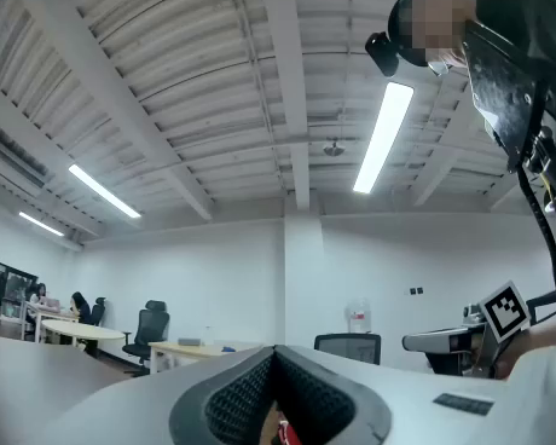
camera-nearest of the surface at (212, 272) and the surface at (358, 93) ... The surface at (358, 93)
the surface at (413, 252) vs the surface at (307, 168) nearer ... The surface at (307, 168)
farther item, the surface at (212, 102) vs the surface at (435, 295) ... The surface at (435, 295)
depth to the surface at (312, 212) ... 2.72m
distance between the surface at (413, 252) and the surface at (212, 272) ... 3.15m
measured distance the surface at (212, 102) to the surface at (358, 93) ... 1.42m
